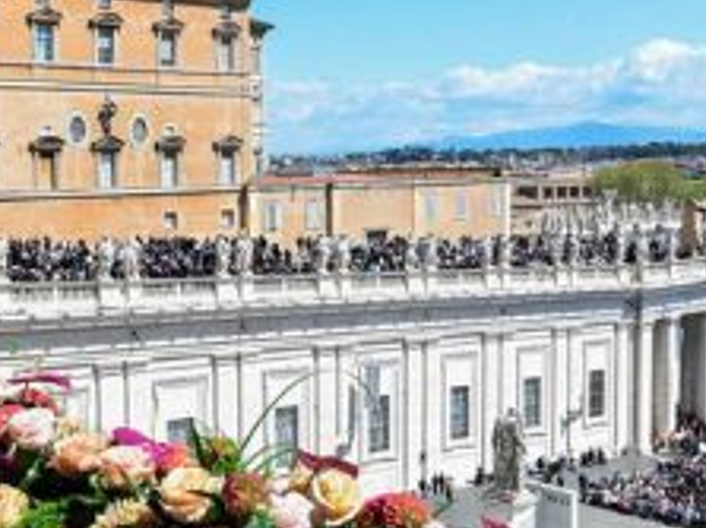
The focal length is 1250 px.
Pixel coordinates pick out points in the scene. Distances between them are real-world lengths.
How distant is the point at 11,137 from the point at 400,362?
44.7ft

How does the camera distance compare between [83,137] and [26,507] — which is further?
[83,137]

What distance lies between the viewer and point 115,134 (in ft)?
133

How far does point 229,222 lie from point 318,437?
39.7 ft

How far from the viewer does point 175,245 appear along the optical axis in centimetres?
3751

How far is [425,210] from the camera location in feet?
176

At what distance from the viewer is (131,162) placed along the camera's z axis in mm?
41380

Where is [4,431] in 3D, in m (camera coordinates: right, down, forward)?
(-1.27, 0.61, 4.39)

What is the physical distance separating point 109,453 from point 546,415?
124 ft

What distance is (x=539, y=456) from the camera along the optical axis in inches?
1606

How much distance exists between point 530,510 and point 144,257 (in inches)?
488

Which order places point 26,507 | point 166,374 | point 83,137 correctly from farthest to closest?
point 83,137 → point 166,374 → point 26,507

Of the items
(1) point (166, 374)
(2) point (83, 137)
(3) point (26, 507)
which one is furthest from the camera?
(2) point (83, 137)

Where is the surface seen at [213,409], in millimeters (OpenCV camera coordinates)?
(-3705, 3781, 32203)

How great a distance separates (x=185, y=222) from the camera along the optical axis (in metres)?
42.9

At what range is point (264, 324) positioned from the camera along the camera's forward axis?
108 ft

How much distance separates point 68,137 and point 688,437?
23800mm

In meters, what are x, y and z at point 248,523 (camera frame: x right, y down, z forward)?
(-0.29, 0.69, 3.29)

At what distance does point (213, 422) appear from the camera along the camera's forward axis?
32.0m

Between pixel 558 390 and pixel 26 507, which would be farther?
pixel 558 390

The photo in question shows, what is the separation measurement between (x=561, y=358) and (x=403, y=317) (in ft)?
24.0

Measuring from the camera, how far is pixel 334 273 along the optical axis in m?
34.5
